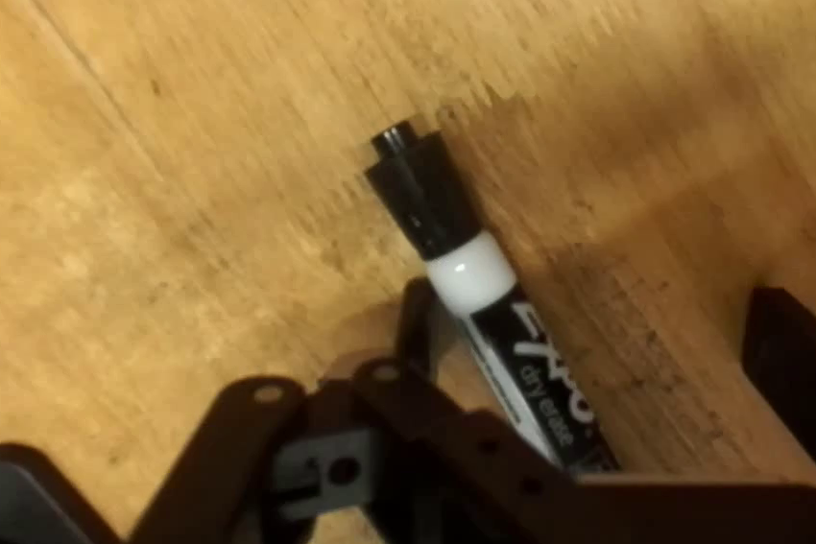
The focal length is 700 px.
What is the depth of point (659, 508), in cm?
9.0
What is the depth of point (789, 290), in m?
0.162
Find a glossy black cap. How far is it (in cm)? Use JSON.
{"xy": [412, 175], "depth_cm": 14.2}
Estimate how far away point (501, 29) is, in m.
0.151
